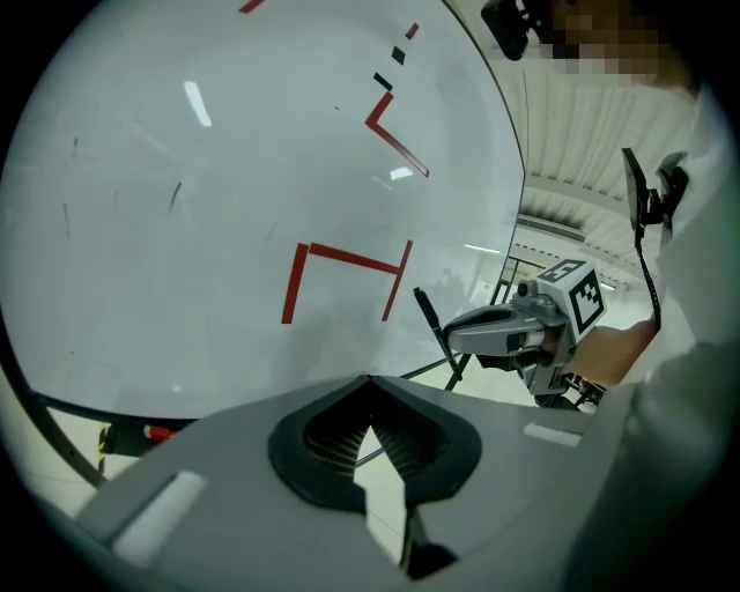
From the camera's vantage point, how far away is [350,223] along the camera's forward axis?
0.172 meters

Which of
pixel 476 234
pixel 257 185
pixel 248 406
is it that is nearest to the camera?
pixel 257 185

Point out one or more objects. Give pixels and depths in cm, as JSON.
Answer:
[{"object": "marker", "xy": [427, 316], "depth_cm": 18.4}]

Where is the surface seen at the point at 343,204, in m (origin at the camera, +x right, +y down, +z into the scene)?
(-0.026, -0.089, 0.159)

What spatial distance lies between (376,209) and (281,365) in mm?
206

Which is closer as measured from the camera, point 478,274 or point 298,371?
point 298,371

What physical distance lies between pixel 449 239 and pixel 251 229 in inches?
12.00

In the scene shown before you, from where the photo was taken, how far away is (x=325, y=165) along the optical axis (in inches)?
5.27

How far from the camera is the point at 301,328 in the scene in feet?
0.583

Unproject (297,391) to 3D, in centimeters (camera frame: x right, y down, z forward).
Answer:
(-10.0, 13.4, 21.2)

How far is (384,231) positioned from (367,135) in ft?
0.355

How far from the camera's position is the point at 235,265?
0.120 metres

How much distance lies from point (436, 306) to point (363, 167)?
0.963 feet

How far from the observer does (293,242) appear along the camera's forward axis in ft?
0.471

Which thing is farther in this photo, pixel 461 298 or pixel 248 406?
pixel 461 298

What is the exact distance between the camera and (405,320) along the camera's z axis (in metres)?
0.297

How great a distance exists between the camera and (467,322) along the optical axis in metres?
0.205

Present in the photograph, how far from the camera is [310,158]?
0.124 m
